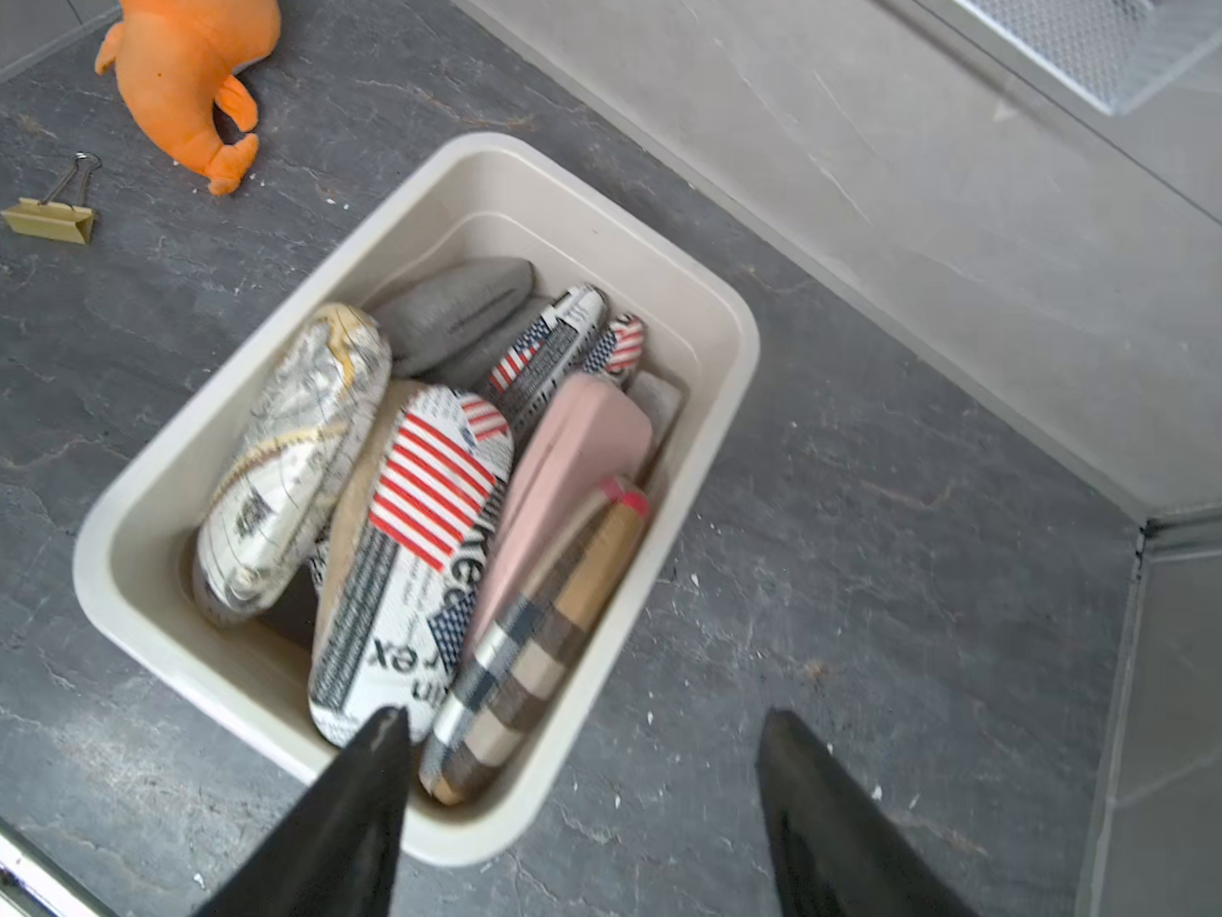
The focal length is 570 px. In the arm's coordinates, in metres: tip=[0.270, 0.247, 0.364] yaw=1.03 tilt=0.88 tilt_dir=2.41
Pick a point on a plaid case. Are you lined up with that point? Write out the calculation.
Plaid case: pixel (534, 642)
Spot straight below the gripper: (505, 691)
Gap right in the picture ≈ 0.011 m
Gap up in the picture ≈ 0.018 m
Picture right, in the arm's axes = (cos(yaw), sin(yaw)) = (cos(1.03), sin(1.03)) = (0.515, 0.857)
Picture up, in the arm's axes = (-sin(yaw), cos(yaw)) = (-0.857, 0.515)
Move = gap right × picture right + gap up × picture up = 0.011 × (0.515, 0.857) + 0.018 × (-0.857, 0.515) = (-0.010, 0.019) m
New position = tip + move = (0.270, 0.247) + (-0.010, 0.019) = (0.260, 0.266) m
Length of the move = √((-0.010)² + 0.019²) = 0.021 m
Lined up (within 0.02 m)? 0.021 ≥ 0.02, so no
